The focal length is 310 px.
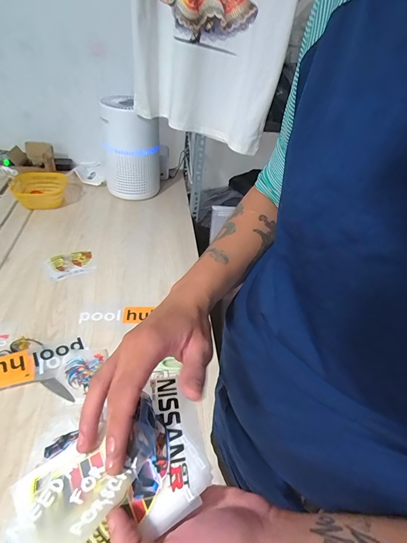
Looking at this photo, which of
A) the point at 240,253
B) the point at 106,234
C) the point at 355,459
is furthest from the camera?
the point at 106,234

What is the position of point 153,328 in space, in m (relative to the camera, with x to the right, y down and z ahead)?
(-0.040, 0.046, 0.251)

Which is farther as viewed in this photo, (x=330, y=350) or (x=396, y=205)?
(x=330, y=350)

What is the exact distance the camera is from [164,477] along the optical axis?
225 mm

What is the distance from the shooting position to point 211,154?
1.28 m

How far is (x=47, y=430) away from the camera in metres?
0.52

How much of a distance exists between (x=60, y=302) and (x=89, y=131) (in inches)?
36.09

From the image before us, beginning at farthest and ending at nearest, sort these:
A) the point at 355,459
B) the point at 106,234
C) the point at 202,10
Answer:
the point at 106,234
the point at 202,10
the point at 355,459

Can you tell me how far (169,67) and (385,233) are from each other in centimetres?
91.3

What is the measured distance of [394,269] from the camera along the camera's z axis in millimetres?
172

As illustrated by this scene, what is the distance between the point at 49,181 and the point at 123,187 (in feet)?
0.88

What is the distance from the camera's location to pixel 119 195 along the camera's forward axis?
3.742 ft

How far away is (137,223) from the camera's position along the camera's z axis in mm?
1023

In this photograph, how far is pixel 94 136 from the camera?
1366 mm

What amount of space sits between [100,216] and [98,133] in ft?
1.82

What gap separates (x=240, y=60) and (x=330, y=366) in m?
0.81

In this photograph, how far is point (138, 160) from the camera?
1.06 m

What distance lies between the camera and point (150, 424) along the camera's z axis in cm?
25.3

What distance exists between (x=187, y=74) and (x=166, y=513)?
912mm

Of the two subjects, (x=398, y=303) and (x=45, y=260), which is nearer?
(x=398, y=303)

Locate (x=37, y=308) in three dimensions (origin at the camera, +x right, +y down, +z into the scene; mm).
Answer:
(-383, 86, 715)

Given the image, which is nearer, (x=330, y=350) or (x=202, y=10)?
(x=330, y=350)

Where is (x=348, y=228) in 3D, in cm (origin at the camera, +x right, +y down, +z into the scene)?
(9.2, -2.7, 19.6)
